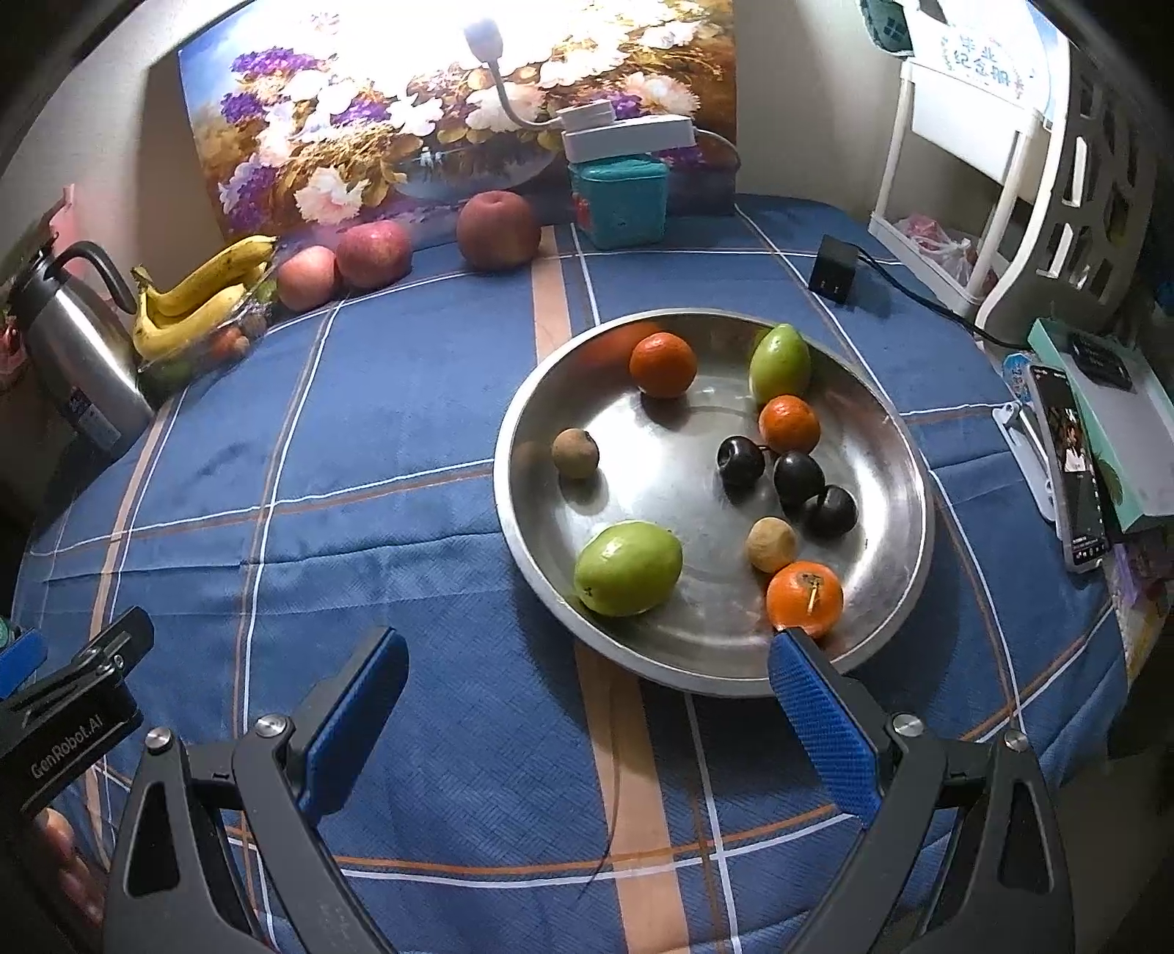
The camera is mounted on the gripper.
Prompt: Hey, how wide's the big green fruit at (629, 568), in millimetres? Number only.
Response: 45

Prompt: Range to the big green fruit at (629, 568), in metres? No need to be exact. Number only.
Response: 0.18

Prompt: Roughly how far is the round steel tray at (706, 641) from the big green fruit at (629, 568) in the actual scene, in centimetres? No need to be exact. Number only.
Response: 6

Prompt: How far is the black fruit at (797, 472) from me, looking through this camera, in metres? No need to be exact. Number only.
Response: 0.22

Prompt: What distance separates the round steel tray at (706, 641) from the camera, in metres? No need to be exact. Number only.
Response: 0.20

